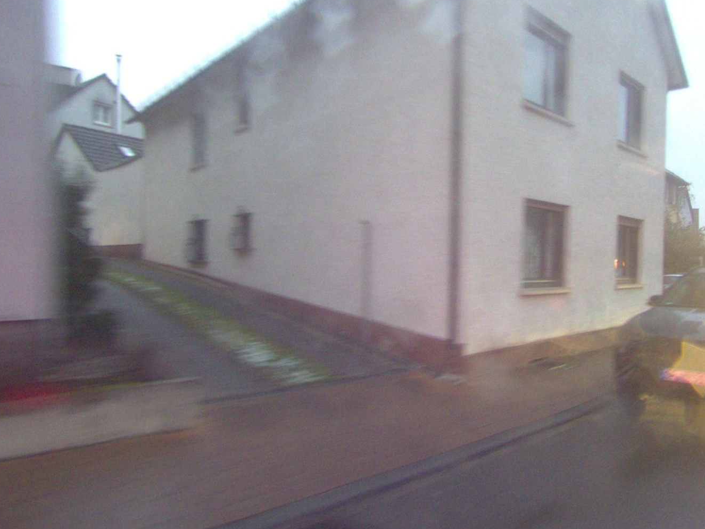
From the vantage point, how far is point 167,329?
308 inches

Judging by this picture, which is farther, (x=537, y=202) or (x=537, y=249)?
(x=537, y=249)

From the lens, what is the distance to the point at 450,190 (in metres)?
7.14

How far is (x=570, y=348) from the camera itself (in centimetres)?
883

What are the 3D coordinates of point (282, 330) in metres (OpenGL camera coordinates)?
(-1.12, -1.01, -8.41)

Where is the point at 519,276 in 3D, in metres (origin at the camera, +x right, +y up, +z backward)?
(2.45, -0.17, -7.80)

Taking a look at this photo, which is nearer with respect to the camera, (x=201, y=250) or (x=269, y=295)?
(x=269, y=295)

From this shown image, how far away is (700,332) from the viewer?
538cm

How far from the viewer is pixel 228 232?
12.4m

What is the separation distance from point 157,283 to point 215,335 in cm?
446

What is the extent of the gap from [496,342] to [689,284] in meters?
2.78

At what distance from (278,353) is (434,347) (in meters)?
2.14

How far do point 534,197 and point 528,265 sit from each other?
3.43ft

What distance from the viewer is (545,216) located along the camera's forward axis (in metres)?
8.68

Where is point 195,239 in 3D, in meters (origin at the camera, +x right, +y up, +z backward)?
(-4.21, 0.64, -14.12)

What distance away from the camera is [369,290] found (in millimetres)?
8405

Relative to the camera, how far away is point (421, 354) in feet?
24.7

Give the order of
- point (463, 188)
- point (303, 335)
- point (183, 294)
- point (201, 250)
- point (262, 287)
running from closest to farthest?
point (463, 188) < point (303, 335) < point (183, 294) < point (262, 287) < point (201, 250)

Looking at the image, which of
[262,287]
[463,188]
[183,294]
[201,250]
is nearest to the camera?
[463,188]

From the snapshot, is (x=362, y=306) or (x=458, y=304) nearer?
(x=458, y=304)

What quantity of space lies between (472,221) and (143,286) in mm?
7213

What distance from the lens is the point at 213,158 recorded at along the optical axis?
13031mm

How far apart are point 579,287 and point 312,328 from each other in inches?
185
